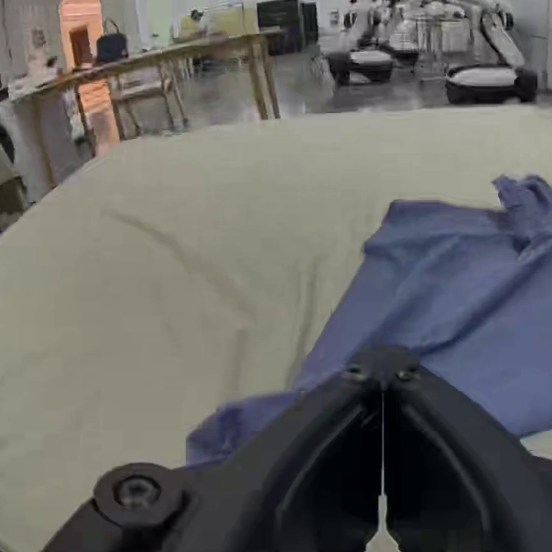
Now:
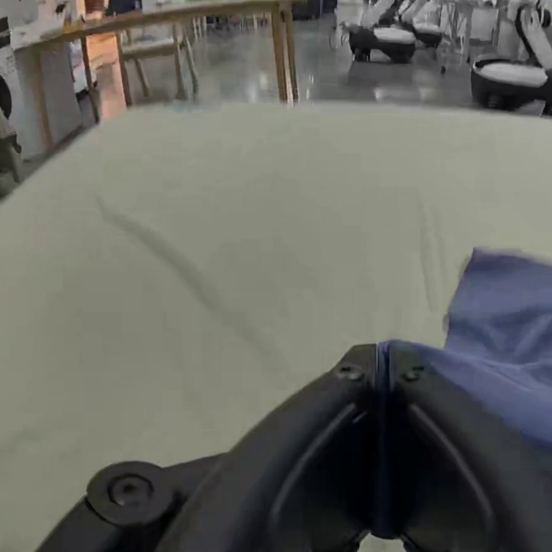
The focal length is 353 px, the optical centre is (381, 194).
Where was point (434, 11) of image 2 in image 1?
[409, 30]
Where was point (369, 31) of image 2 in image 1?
[345, 56]
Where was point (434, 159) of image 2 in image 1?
[384, 146]
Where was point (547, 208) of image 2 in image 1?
[483, 171]
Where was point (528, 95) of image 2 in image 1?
[502, 94]
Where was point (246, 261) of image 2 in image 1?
[219, 229]
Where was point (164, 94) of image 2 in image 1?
[157, 130]
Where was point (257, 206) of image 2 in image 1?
[230, 194]
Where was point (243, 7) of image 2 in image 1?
[225, 46]
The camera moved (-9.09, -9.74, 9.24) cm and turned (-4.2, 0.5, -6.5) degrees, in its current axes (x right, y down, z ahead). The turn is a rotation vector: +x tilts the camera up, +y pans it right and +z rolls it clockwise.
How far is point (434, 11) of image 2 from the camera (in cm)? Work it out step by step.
In image 1: (409, 30)
Lens distortion: too large to triangulate
Estimated depth ≈ 448.9 cm
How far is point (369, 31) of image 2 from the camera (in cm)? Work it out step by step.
In image 1: (345, 56)
Lens distortion: too large to triangulate
Estimated depth ≈ 336.3 cm
